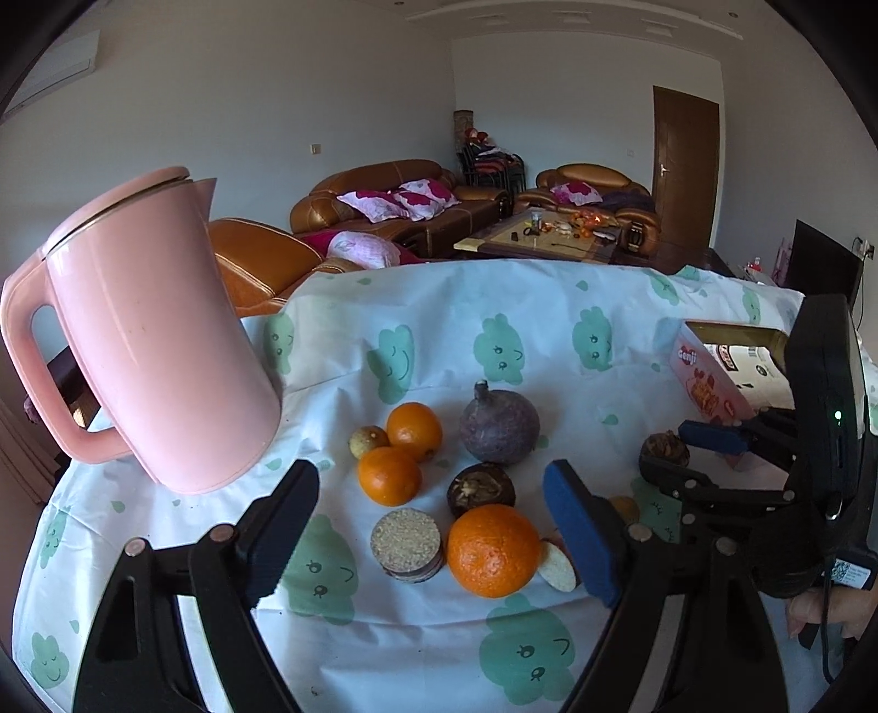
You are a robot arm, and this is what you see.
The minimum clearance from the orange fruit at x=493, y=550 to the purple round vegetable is 4.3 centimeters.
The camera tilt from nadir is 55 degrees.
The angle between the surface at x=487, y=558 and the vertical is 48 degrees.
